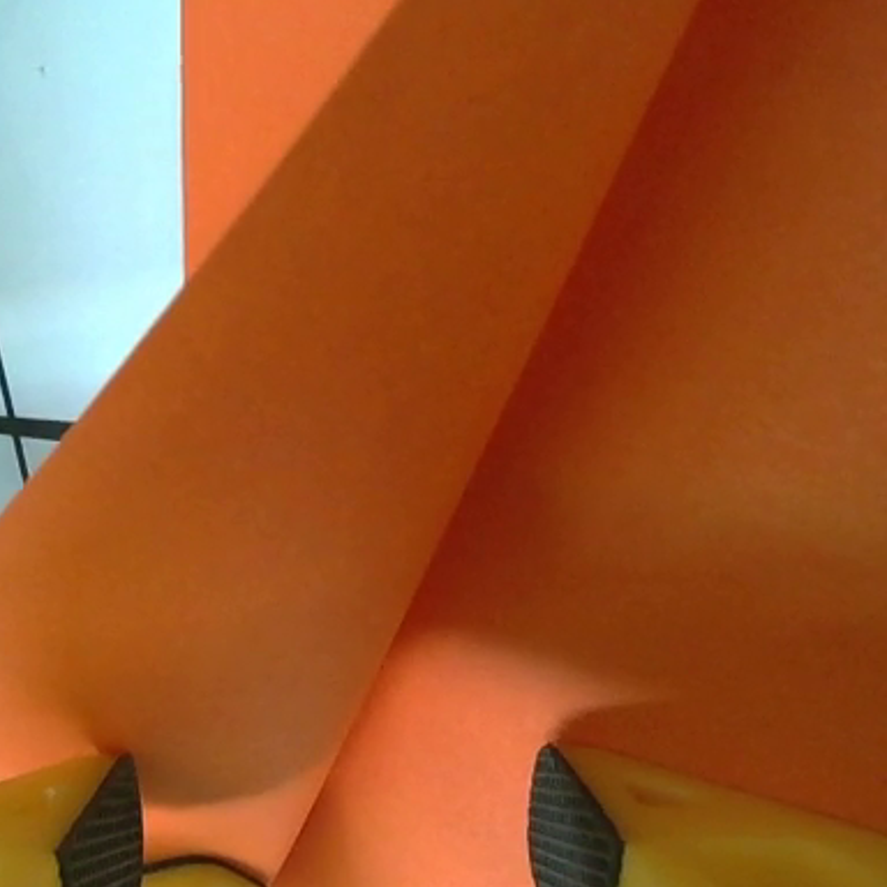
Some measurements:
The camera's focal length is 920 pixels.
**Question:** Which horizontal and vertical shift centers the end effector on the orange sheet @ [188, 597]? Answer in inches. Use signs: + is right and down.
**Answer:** (-0.6, -0.8)

